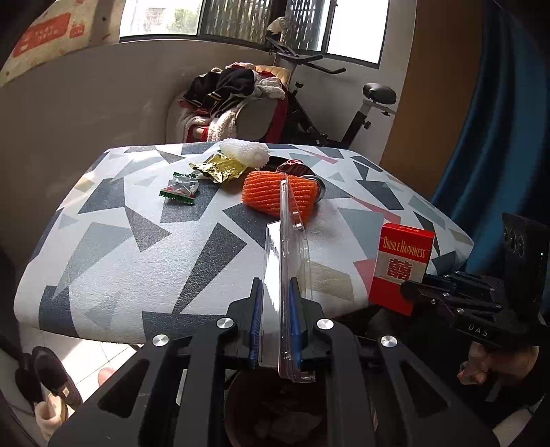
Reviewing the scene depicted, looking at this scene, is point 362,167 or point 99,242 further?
point 362,167

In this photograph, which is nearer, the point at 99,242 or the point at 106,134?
the point at 99,242

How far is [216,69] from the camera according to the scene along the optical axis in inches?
38.22

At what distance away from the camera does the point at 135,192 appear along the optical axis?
0.350m

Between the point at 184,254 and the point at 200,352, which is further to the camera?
the point at 184,254

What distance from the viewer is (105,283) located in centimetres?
19.5

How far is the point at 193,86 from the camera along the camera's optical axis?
3.025 ft

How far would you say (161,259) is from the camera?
0.801ft

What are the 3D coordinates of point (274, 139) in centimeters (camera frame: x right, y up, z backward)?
(0.5, 52.2, -115.6)

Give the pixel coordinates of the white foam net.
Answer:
[245,151]

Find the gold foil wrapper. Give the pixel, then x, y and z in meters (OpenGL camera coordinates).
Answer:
(220, 169), at (-0.111, 0.124, -0.417)

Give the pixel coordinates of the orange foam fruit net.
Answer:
(278,192)

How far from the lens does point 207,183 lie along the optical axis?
405mm

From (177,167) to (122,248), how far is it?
26.9cm

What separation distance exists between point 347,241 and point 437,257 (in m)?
0.210

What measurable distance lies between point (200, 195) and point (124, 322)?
258 mm

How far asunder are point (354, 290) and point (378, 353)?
0.680 feet

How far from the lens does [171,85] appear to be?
3.117 ft

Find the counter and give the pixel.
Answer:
(113,240)

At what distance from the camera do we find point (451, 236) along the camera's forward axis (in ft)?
1.299

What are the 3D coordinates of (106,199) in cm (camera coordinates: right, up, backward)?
(-32.8, 5.8, -31.8)
